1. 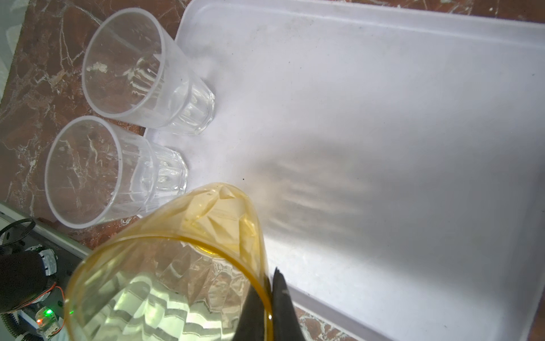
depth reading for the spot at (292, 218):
194 millimeters
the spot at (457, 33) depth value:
169 millimeters
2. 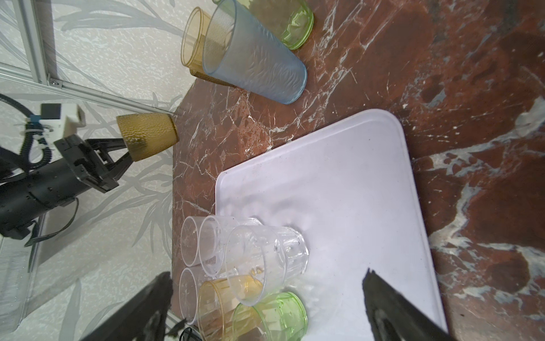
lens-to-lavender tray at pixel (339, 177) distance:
245 millimeters
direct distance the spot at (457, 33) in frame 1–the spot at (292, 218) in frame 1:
213 millimeters
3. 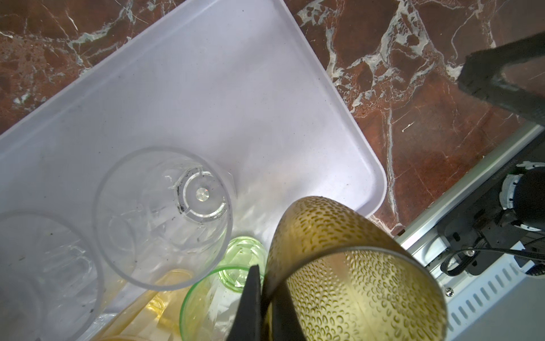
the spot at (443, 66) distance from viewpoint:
214 millimeters
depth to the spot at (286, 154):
208 millimeters
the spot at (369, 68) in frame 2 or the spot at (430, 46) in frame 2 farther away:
the spot at (369, 68) in frame 2
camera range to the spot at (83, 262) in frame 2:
600 millimeters
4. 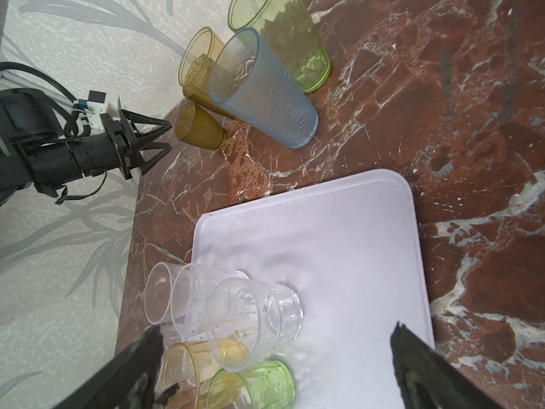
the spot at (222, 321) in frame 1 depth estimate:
123 millimeters
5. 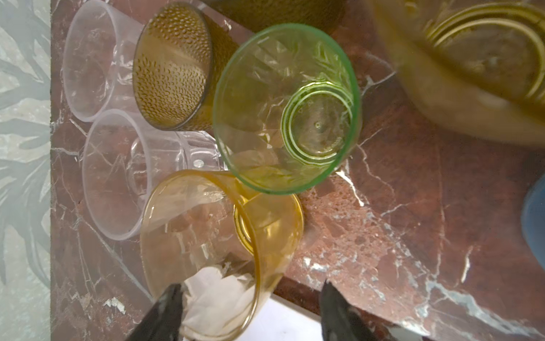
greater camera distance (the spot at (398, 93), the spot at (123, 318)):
the spot at (123, 318)
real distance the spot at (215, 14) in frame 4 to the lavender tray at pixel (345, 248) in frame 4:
547 millimeters
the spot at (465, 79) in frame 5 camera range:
147 millimeters
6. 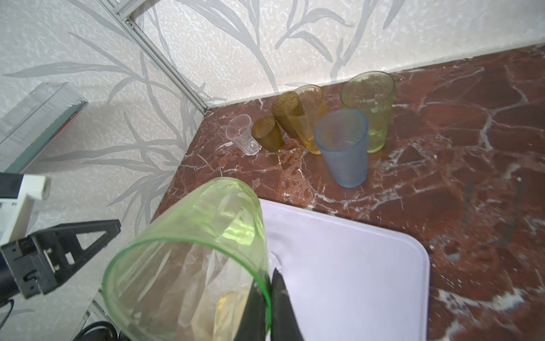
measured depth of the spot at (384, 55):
500 millimeters
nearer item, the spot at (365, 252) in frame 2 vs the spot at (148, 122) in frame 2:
the spot at (365, 252) in frame 2
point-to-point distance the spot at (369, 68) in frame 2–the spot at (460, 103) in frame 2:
99 millimeters
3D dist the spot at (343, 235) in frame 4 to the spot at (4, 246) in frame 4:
795 millimeters
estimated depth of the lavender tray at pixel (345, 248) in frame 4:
270 millimeters
